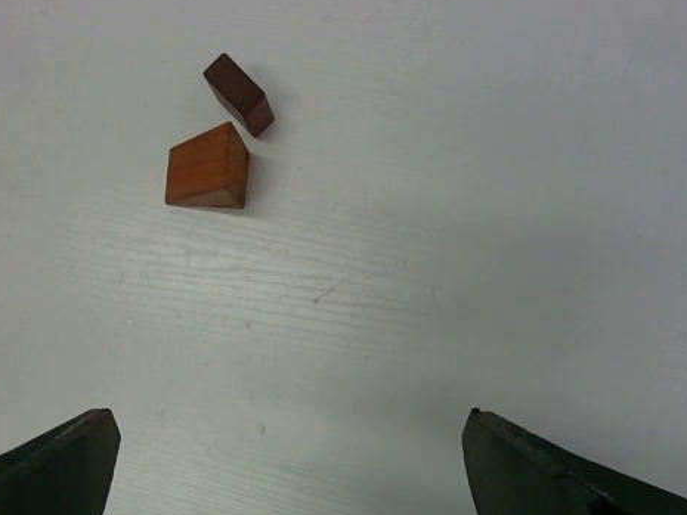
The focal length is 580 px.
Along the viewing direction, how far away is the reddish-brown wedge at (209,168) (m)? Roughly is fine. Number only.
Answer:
0.26
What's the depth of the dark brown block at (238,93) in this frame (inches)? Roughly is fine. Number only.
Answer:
10
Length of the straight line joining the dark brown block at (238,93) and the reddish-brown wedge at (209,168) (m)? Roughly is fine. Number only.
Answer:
0.04
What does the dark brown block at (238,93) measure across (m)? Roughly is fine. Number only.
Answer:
0.02
